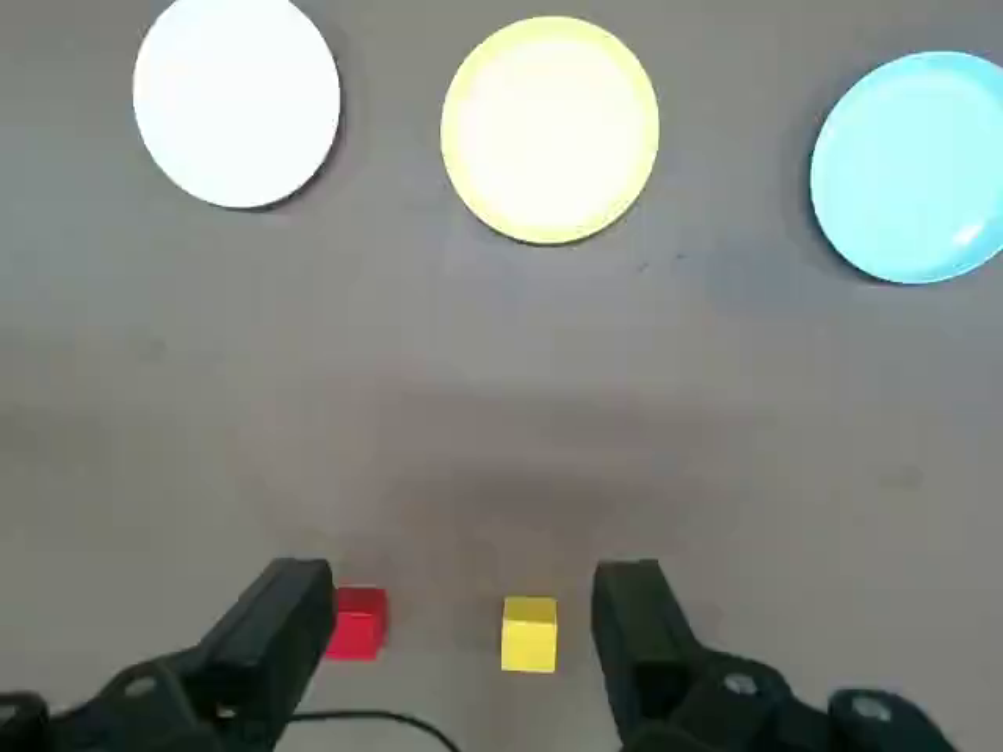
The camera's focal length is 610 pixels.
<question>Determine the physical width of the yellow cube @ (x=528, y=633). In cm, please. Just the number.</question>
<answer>5.1</answer>
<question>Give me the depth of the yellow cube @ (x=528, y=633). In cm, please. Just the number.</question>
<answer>54.4</answer>
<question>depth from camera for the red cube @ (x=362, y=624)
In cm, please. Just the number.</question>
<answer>54.6</answer>
